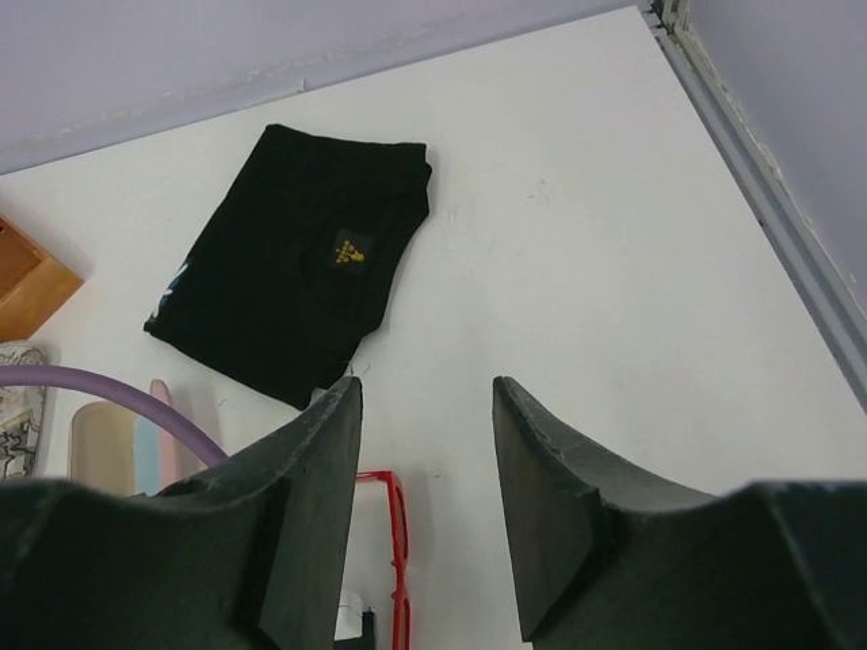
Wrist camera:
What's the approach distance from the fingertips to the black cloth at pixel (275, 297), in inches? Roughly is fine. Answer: approximately 10 inches
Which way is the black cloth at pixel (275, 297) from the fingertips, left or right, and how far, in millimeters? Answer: left by 144 millimeters
